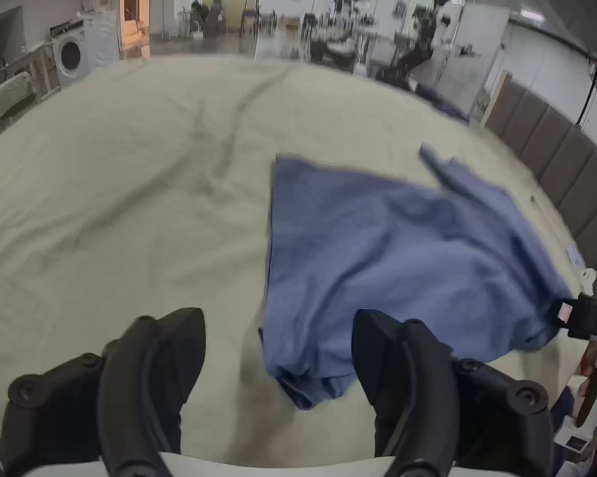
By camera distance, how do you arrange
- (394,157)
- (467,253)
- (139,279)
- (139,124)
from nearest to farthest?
(139,279) → (467,253) → (139,124) → (394,157)

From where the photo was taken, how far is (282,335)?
149 mm

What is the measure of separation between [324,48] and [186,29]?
433.4cm

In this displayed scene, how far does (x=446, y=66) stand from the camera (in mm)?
2222

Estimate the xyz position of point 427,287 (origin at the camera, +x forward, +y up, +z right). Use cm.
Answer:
(20.0, -5.0, 12.7)

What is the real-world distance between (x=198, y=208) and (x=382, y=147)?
1.077 feet

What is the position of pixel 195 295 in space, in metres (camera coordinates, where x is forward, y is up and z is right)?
(0.157, -0.045, -0.076)

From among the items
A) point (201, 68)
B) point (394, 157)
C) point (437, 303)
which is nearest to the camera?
point (437, 303)

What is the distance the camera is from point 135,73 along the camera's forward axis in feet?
1.50

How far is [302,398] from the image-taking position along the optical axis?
0.13 metres

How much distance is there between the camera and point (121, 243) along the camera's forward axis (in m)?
0.16

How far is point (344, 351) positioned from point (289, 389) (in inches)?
1.89

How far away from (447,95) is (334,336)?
371.4 centimetres

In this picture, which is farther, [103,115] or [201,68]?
[201,68]

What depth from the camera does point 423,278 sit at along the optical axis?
0.669ft

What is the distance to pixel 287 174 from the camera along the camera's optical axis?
25.4cm

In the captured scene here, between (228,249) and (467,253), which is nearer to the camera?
(228,249)

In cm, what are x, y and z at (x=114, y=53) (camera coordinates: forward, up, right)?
(136.0, 203.9, -206.1)

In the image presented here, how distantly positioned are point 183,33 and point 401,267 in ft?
24.08

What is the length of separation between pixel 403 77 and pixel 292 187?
265.6cm

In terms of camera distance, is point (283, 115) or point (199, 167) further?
point (283, 115)

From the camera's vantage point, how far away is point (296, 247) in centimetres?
19.9

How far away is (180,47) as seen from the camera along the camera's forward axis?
305.4 cm
